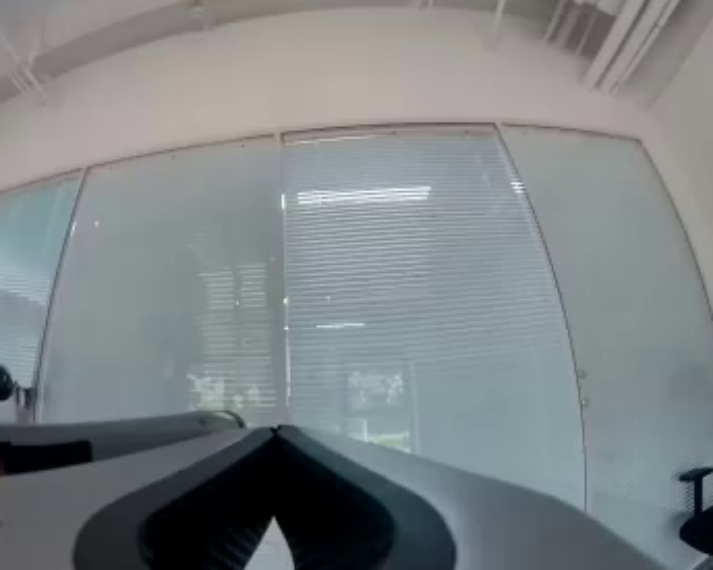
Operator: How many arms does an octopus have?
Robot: An octopus has eight arms.
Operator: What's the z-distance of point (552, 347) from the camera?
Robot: 116.0 cm.
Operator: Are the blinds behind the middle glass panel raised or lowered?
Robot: Lowered
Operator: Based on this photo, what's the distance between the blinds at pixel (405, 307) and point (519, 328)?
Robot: 44.6 cm.
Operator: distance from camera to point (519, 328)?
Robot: 116.8 cm.
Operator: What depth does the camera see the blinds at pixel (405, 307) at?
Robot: 113.6 cm.
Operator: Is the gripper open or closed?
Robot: The gripper looks closed, with its tips meeting.
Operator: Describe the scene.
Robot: The camera looks up at a wall of large glass panels, with slatted blinds visible behind some of them and bright reflections on the glass. White pipes or beams run along the ceiling above a plain pale wall. Dark and grey gripper parts fill the bottom of the view, and part of a black chair shows at the right edge.
